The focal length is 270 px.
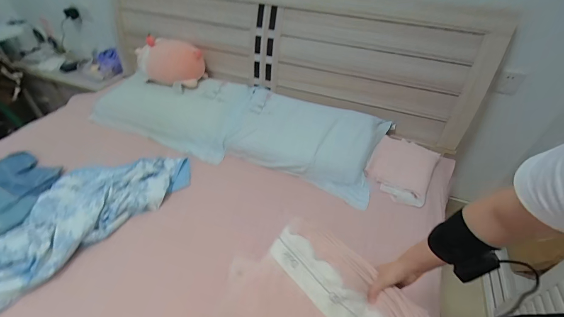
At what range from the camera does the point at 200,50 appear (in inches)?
52.54

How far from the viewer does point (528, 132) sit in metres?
1.15

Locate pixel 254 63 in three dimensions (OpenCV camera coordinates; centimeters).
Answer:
(-13.3, -45.9, 132.2)

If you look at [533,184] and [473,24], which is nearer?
[533,184]

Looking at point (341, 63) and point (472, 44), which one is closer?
point (472, 44)

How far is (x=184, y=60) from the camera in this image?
1.30 m

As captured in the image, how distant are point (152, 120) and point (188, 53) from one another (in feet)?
1.16

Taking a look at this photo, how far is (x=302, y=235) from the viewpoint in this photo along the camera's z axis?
606 millimetres

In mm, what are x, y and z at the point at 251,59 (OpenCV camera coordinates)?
(-149, -476, 1319)

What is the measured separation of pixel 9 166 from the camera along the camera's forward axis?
3.533 ft

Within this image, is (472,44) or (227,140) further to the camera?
(227,140)

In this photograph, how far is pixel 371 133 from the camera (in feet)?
4.12

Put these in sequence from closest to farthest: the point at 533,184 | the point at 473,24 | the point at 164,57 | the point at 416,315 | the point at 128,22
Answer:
the point at 533,184
the point at 416,315
the point at 473,24
the point at 164,57
the point at 128,22

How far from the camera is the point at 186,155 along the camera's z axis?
1.21m

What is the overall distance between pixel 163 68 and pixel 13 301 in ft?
3.31

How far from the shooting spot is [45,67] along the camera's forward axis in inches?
65.71

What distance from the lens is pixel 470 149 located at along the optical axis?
121.5 centimetres

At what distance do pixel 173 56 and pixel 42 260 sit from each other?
0.94 metres

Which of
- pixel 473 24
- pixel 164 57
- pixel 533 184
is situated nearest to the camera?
pixel 533 184

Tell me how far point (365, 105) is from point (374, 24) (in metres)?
0.34

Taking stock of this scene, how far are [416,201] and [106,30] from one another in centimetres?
195.8

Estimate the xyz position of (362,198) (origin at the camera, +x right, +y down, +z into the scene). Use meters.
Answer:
(0.304, 0.149, 1.034)

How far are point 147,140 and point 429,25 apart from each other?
1.28 metres
